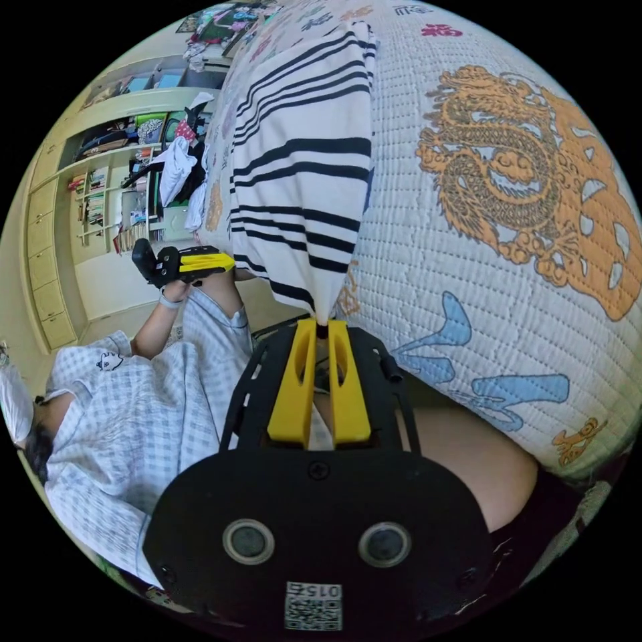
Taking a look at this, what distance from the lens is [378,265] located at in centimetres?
14.7

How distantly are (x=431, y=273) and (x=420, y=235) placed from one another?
1.13 inches

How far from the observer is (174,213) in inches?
65.87

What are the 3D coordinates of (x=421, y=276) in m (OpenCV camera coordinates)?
(0.076, -0.036, 0.122)

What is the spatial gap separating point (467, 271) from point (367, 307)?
0.092 metres

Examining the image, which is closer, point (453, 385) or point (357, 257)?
point (453, 385)

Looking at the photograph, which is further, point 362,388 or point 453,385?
point 453,385

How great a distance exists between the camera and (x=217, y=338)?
42.7cm

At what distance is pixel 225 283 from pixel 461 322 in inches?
25.13

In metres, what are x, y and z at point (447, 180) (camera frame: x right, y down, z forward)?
(0.088, -0.100, 0.086)

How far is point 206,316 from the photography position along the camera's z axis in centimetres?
46.5

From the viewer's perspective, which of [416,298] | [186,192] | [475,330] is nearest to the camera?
[475,330]

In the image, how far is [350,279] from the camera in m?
0.175

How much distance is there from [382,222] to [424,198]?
0.039 m

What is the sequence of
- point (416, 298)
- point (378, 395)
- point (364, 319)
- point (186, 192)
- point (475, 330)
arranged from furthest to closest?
1. point (186, 192)
2. point (364, 319)
3. point (416, 298)
4. point (475, 330)
5. point (378, 395)

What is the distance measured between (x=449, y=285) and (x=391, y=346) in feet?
0.246

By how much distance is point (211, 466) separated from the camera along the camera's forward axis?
4.2cm

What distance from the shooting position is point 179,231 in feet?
6.122

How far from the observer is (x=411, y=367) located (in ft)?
0.506

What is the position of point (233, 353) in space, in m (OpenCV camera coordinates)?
(-0.194, 0.061, 0.400)

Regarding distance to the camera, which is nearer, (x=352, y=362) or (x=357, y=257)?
(x=352, y=362)

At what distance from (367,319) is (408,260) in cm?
6.8

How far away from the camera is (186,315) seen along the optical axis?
19.50 inches
